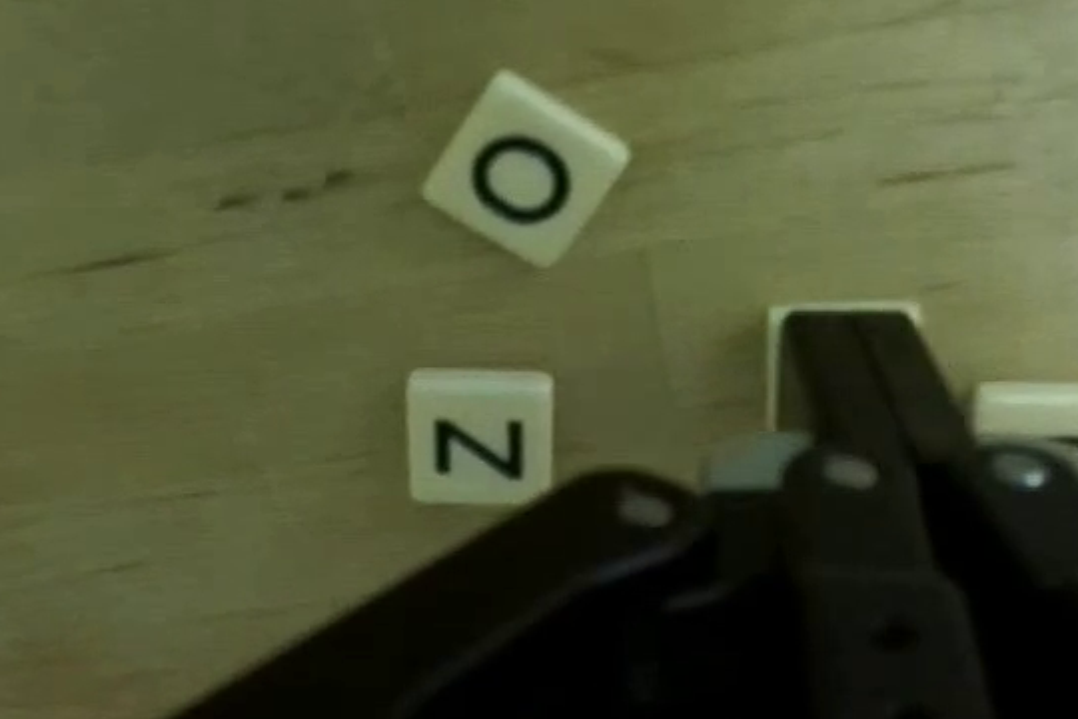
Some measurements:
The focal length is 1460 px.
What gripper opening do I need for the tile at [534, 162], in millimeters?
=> About 19mm.
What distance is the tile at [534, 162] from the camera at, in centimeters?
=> Depth: 17.3cm.
